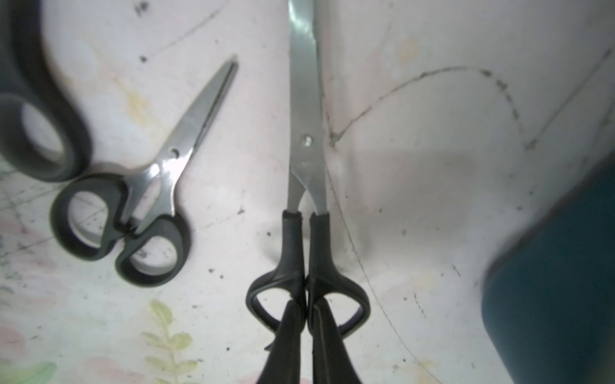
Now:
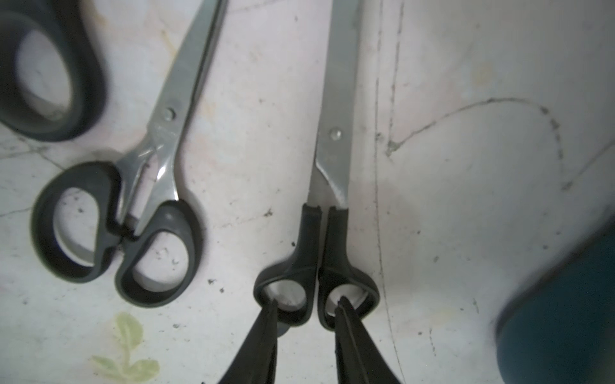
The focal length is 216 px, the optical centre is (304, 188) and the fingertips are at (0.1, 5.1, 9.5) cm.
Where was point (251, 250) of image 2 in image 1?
[236, 243]
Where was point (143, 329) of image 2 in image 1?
[172, 311]
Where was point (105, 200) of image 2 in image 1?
[114, 207]
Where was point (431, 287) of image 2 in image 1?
[405, 257]
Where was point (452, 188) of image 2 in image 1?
[404, 165]
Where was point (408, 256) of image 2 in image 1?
[375, 233]
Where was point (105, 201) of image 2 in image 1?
[114, 207]
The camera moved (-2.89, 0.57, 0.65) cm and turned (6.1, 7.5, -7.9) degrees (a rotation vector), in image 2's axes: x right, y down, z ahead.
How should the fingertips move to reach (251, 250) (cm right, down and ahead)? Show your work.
Match in image 1: (236, 243)
Lens distortion: small
With the camera's turn undone = (236, 243) rotated by (-6.1, -7.5, 7.9) degrees = (191, 259)
Shift in x = 191 − 251 = -60 px
Pixels from centre = 191 − 304 = -113 px
Depth = (focal length × move right − pixels from centre × move ahead) / shift = (216 × (-2.89) − (-113) × 0.65) / (-60) = (-624.24 − (-73.45)) / (-60) = -550.79 / (-60) = 9.2 cm
Right of the camera = (x − centre x) × depth / focal length = (251 − 304) × 9.2 / 216 = -2.3 cm
Down from the camera = (y − centre y) × depth / focal length = (250 − 188) × 9.2 / 216 = 2.6 cm
Offset = (right, down, depth) − fingertips = (-2.3, 2.6, 9.2) − (0.1, 5.1, 9.5) = (-2.4, -2.5, -0.3) cm
Would closing now pinch that exact spot? no
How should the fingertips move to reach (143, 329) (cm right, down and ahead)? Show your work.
Match in image 1: (172, 311)
Lens distortion: small
With the camera's turn undone = (172, 311) rotated by (-6.1, -7.5, 7.9) degrees = (97, 333)
Shift in x = 97 − 143 = -46 px
Pixels from centre = 97 − 304 = -207 px
Depth = (focal length × move right − pixels from centre × move ahead) / shift = (216 × (-2.89) − (-207) × 0.65) / (-46) = (-624.24 − (-134.55)) / (-46) = -489.69 / (-46) = 10.6 cm
Right of the camera ≈ -7.9 cm
Down from the camera ≈ 6.5 cm
Offset = (right, down, depth) − fingertips = (-7.9, 6.5, 10.6) − (0.1, 5.1, 9.5) = (-8.0, 1.4, 1.1) cm
Would closing now pinch that exact spot? no
